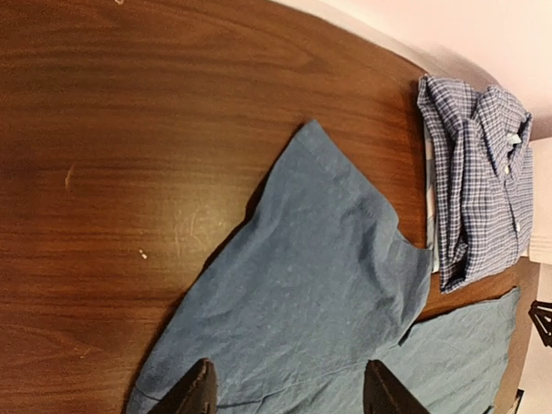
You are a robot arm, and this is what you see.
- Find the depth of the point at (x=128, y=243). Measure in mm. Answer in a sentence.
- In camera coordinates, the point at (x=128, y=243) has a depth of 153 millimetres.
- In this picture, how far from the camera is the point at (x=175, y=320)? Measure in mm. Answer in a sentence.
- The distance between the lens and the point at (x=175, y=320) is 161 millimetres.
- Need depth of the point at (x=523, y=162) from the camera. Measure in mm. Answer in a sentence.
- The image puts the point at (x=523, y=162) at a depth of 340 millimetres.
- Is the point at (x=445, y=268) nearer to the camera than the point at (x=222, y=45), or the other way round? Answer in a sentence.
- Of the two, the point at (x=222, y=45) and the point at (x=445, y=268), the one nearest the camera is the point at (x=222, y=45).
